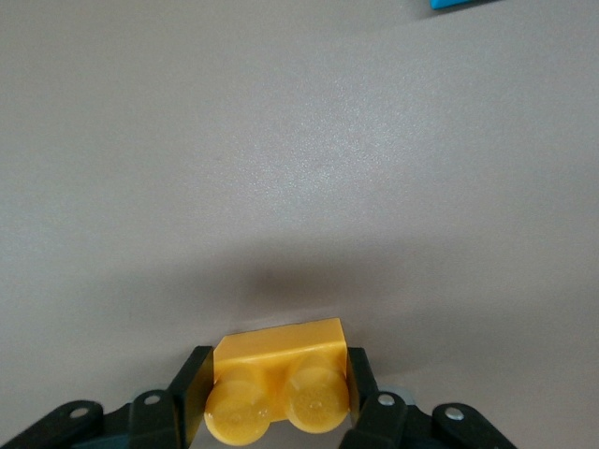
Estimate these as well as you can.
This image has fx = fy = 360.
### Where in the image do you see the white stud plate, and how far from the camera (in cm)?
Can't see any white stud plate.

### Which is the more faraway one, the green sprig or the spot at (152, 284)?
No green sprig in this image.

